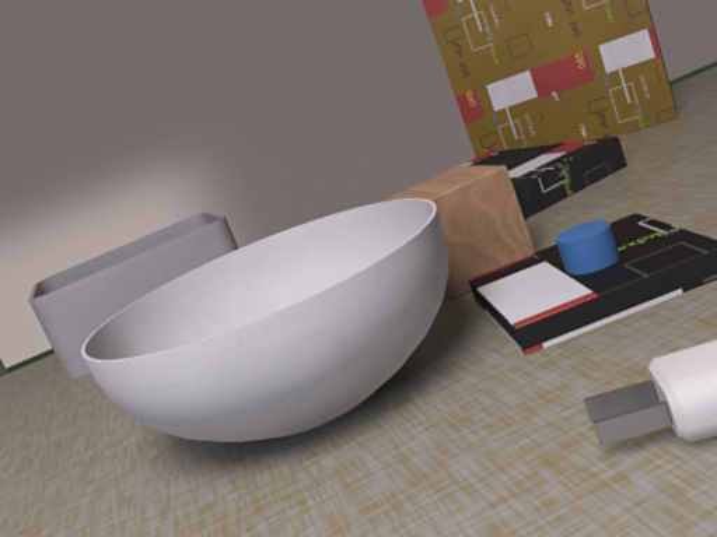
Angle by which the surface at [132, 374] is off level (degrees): 89 degrees
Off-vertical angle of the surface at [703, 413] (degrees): 3 degrees
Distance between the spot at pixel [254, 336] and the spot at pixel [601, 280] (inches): 5 inches
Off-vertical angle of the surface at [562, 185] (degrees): 0 degrees
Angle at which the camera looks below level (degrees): 13 degrees
